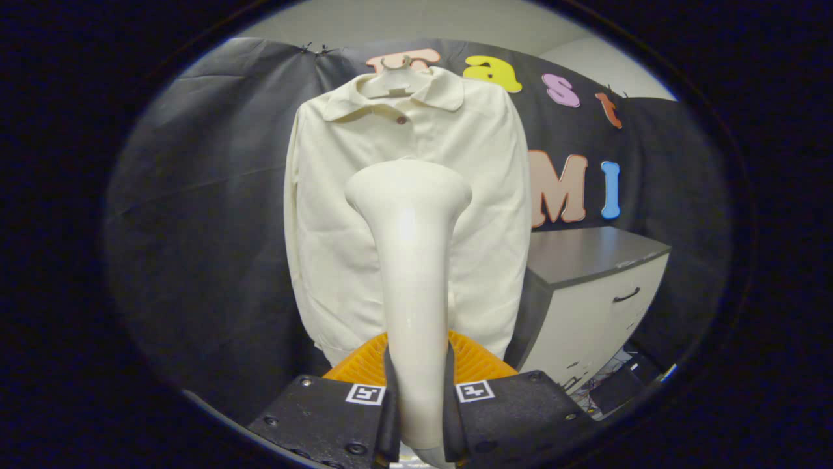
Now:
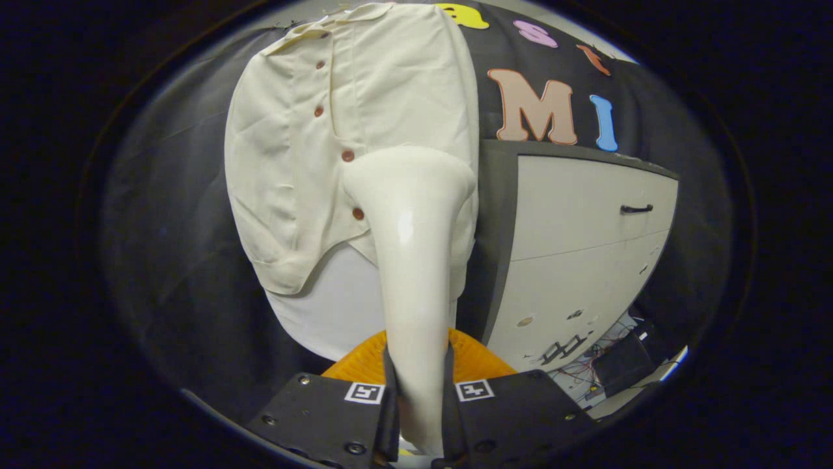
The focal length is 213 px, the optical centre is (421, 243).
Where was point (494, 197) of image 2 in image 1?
[535, 311]
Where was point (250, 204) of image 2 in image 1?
[332, 307]
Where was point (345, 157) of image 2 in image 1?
hidden
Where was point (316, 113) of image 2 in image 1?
hidden
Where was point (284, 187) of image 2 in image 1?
[371, 301]
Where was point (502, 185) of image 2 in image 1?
[543, 307]
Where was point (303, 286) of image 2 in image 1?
hidden
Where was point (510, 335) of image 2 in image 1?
hidden
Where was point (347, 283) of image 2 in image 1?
hidden
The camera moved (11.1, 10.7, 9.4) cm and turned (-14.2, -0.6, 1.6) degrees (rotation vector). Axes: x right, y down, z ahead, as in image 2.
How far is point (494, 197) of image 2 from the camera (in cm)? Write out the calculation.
In image 1: (535, 311)
Lens distortion: too large to triangulate
Estimated depth ~ 22.8 cm
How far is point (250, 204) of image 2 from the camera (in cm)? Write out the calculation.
In image 1: (332, 307)
Lens distortion: too large to triangulate
Estimated depth ~ 23.4 cm
